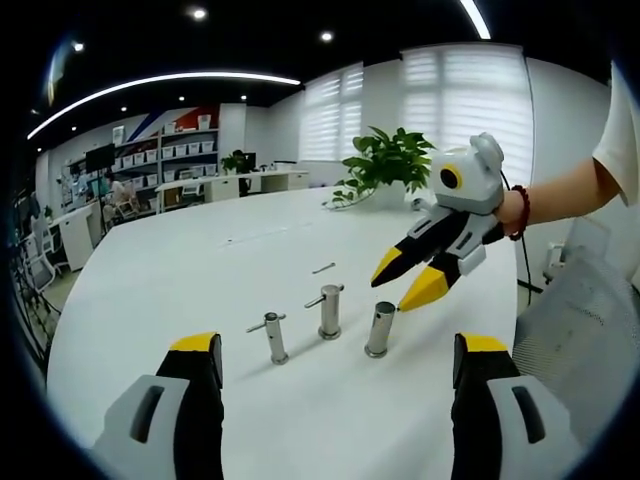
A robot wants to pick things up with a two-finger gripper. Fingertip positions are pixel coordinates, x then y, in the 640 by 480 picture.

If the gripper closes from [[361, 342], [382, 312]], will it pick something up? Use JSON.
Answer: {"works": true}

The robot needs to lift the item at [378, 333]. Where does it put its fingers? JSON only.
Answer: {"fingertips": [[360, 325], [399, 333]]}

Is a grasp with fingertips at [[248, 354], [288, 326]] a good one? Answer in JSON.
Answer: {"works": true}

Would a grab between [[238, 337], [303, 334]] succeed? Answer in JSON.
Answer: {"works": true}

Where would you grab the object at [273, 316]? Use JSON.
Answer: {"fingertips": [[236, 346], [303, 335]]}

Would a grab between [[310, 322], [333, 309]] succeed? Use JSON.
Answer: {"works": false, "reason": "too_narrow"}

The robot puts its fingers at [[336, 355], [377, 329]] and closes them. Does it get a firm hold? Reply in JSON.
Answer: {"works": false, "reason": "misses"}

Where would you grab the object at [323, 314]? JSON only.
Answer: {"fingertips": [[297, 321], [345, 307]]}

